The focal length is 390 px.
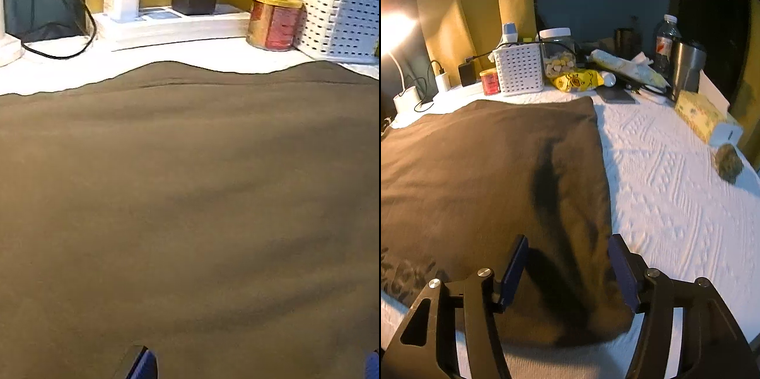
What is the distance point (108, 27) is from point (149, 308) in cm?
31.3

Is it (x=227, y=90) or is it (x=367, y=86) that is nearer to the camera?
(x=227, y=90)

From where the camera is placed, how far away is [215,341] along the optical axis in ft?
0.466

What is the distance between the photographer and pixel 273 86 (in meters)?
0.307

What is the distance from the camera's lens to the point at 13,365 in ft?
0.416

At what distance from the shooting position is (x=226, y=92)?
0.293 meters

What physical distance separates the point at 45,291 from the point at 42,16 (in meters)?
0.369

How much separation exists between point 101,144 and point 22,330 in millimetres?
123

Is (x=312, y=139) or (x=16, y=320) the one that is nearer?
(x=16, y=320)

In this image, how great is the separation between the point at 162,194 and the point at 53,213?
57mm

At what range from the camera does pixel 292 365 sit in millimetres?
135

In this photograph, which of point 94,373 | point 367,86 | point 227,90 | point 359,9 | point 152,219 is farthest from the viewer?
point 359,9

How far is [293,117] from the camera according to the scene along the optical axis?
0.266 metres

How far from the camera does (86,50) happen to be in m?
0.379

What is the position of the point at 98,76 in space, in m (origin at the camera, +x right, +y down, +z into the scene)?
(-0.083, -0.101, 0.330)

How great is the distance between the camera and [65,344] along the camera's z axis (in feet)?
0.444

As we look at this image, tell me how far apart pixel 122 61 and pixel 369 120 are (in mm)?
232

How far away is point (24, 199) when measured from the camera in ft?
0.627

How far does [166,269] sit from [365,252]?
10.3cm

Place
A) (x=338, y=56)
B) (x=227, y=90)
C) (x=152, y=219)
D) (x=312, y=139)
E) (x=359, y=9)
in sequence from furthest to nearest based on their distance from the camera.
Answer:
(x=338, y=56) → (x=359, y=9) → (x=227, y=90) → (x=312, y=139) → (x=152, y=219)

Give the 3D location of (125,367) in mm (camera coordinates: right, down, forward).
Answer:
(-19, 48, 99)

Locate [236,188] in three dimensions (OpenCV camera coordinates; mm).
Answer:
(25, 0, 209)

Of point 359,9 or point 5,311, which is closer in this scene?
point 5,311
